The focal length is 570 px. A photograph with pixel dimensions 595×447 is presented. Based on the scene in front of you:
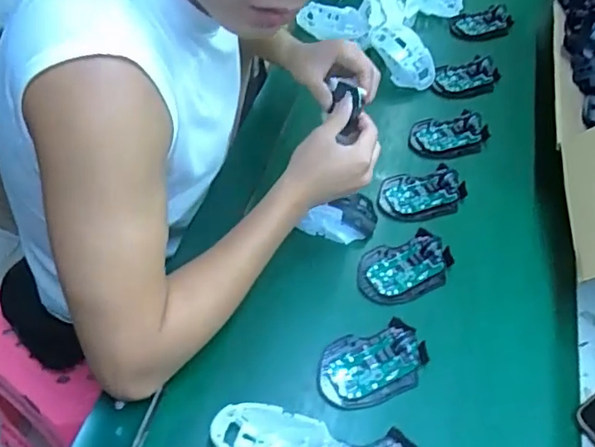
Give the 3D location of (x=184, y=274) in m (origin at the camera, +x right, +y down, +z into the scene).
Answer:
(-0.103, 0.046, 0.518)

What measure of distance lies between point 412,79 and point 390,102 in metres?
0.05

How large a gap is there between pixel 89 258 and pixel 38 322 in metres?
0.44

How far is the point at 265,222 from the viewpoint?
0.54 metres

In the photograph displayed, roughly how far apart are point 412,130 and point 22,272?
587mm

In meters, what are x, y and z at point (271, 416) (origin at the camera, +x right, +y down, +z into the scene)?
(-0.024, 0.176, 0.518)

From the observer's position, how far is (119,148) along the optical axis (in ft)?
1.45

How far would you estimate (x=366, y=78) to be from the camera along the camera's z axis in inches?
25.46

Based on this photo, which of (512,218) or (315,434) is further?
(512,218)

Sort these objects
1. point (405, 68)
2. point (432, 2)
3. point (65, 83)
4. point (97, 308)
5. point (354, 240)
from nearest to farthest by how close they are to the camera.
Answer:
1. point (65, 83)
2. point (97, 308)
3. point (354, 240)
4. point (405, 68)
5. point (432, 2)

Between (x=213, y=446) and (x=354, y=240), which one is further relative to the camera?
(x=354, y=240)

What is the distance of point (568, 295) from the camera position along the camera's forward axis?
25.77 inches

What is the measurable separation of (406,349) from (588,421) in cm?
19.0

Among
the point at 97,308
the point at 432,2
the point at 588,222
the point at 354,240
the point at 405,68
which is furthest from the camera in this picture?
the point at 432,2

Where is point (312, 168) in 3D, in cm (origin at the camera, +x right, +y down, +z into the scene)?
(1.4, -5.5, 56.4)

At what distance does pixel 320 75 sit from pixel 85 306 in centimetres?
36.8

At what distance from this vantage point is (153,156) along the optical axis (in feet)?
1.47

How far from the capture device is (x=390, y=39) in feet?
2.87

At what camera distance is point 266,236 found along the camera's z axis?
1.784 feet

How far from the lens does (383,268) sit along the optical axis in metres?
0.65

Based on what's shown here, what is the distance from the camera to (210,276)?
515 millimetres

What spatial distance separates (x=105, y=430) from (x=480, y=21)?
2.850 feet
